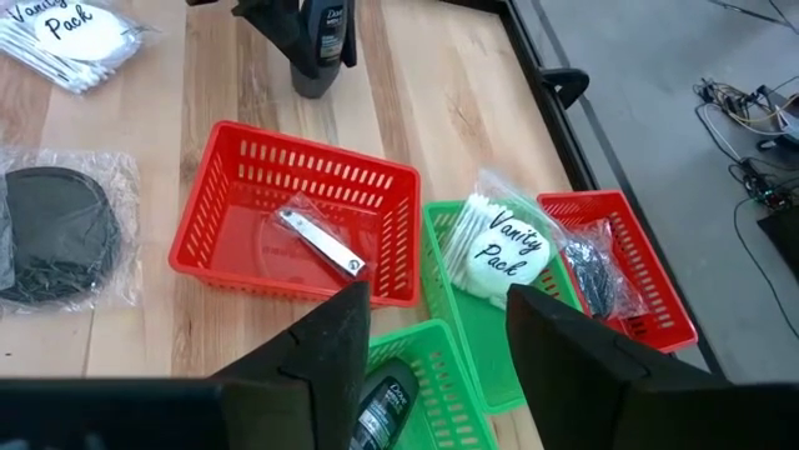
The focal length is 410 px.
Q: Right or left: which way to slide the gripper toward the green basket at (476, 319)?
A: It's right for the green basket at (476, 319).
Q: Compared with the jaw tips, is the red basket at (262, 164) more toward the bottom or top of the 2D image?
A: The red basket at (262, 164) is closer to the top edge than the jaw tips.
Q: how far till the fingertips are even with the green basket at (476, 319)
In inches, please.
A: Roughly 7.8 inches.
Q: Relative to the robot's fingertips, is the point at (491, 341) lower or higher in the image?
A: In the image, the point at (491, 341) appears lower than the robot's fingertips.
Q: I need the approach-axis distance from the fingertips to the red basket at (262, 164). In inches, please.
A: About 8.2 inches.
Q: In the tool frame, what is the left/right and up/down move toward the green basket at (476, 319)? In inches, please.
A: Go 2.1 inches right and 5.4 inches down.
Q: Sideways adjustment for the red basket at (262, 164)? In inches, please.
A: Probably 4.5 inches left.
